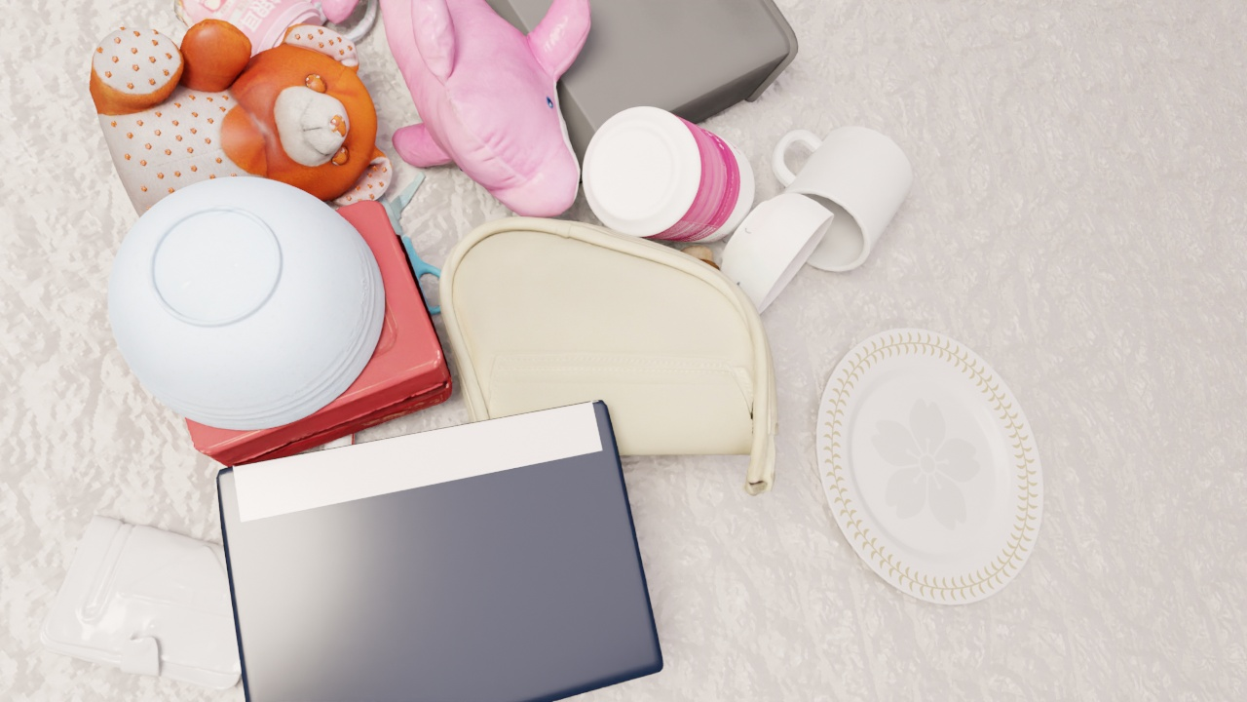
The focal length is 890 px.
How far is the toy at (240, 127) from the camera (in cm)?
59.5
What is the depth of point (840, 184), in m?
0.73
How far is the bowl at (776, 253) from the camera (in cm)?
73.2
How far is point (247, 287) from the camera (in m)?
0.46
